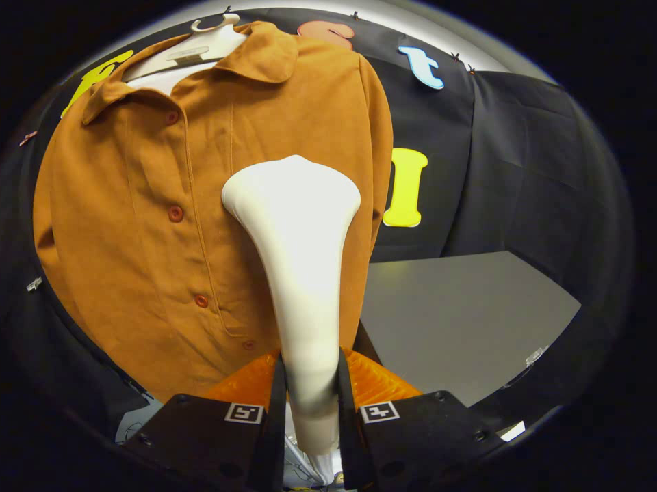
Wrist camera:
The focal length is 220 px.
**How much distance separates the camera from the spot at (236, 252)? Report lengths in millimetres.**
Roughly 183 millimetres.

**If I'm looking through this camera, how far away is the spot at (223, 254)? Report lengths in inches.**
Roughly 7.1 inches.

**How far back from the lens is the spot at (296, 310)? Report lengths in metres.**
Roughly 0.115 metres.

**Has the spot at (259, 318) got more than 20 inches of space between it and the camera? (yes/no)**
No.

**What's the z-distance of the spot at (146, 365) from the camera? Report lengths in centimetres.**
Roughly 17.6 centimetres.

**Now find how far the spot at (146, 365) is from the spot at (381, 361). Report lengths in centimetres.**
Roughly 29.4 centimetres.

